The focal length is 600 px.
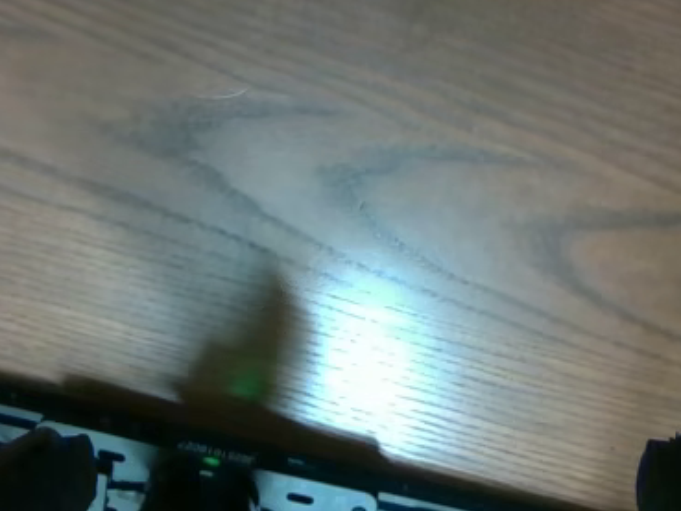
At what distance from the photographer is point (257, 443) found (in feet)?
1.203

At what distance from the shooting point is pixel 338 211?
0.317 m

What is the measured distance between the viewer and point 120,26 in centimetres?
29.3

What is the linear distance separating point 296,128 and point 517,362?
0.180 meters

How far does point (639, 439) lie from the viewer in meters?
0.352

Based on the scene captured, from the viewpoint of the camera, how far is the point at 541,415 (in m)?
0.351

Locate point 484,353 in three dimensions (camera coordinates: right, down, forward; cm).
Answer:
(8.2, 5.6, 33.9)

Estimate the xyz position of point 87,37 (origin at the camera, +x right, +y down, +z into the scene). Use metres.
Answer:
(-0.122, -0.106, 0.296)

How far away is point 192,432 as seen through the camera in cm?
36.1

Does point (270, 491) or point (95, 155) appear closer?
point (95, 155)

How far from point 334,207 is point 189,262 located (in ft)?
0.284

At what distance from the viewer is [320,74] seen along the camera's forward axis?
294 millimetres

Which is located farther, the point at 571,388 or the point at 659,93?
the point at 571,388

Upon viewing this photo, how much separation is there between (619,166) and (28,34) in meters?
0.300

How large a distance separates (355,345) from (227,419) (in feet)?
0.304

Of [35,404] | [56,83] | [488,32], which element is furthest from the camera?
[35,404]

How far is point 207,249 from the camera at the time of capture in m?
0.329

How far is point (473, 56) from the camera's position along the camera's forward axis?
28.6 cm

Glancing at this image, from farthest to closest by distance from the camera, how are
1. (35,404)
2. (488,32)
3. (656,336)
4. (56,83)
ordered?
(35,404), (656,336), (56,83), (488,32)

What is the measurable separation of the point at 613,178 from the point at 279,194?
17.3 cm

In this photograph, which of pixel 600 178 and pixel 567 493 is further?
pixel 567 493

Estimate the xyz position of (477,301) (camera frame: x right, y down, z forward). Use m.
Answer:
(0.076, 0.026, 0.329)

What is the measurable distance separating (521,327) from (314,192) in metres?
0.137
